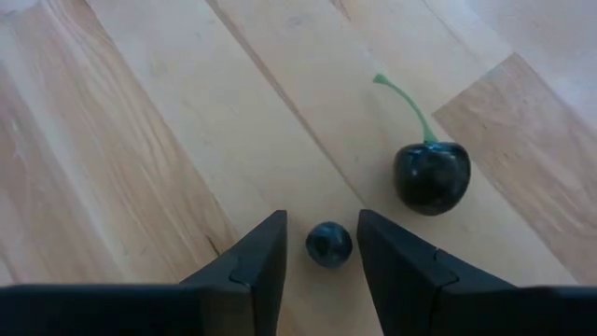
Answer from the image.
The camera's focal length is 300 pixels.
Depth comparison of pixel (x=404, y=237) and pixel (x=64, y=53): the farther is pixel (x=64, y=53).
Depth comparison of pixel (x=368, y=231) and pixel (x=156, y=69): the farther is pixel (x=156, y=69).
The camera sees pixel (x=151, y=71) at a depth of 125 mm.
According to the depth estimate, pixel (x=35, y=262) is 111 mm from the camera.
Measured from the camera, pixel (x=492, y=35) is 123 mm away.
